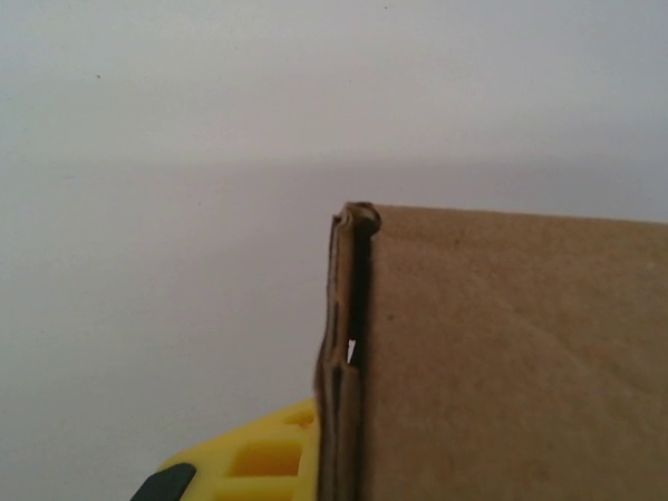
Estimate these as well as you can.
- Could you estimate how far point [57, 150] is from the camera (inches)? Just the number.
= 8.1
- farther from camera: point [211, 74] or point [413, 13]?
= point [413, 13]
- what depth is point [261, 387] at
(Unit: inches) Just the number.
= 6.9
